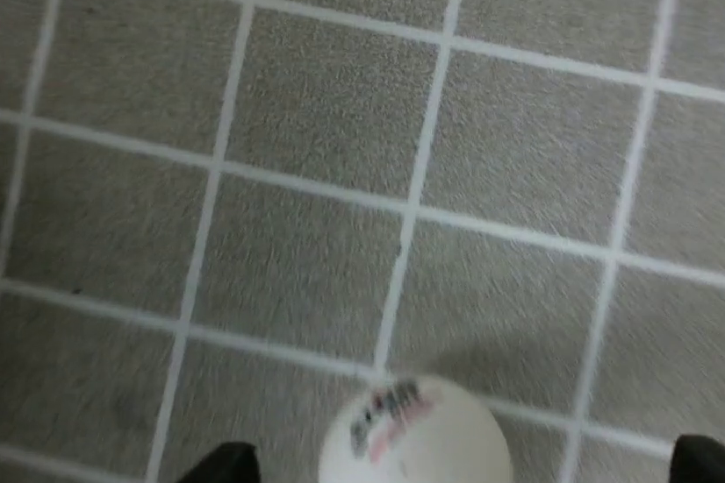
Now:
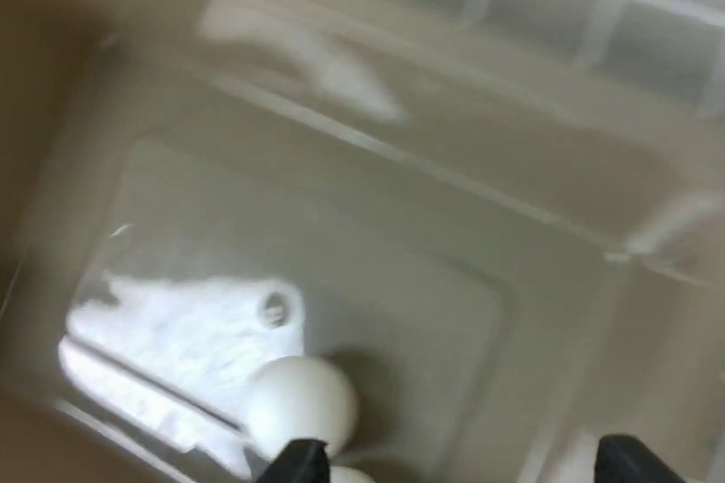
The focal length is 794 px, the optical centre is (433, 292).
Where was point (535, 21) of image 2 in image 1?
out of view
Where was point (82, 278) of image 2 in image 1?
out of view
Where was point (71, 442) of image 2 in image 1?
out of view
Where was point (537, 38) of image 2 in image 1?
out of view
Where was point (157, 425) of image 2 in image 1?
out of view
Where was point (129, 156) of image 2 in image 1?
out of view
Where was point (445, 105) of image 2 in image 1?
out of view
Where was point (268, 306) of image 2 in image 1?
out of view
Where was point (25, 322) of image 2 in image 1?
out of view
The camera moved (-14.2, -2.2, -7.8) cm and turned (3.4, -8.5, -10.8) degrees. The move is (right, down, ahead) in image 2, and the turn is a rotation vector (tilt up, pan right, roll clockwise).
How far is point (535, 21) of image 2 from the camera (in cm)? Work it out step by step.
Same point in image 1: out of view, so can't triangulate
Estimated depth ≈ 30.2 cm
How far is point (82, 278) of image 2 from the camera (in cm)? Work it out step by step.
Same point in image 1: out of view, so can't triangulate
Estimated depth ≈ 34.0 cm
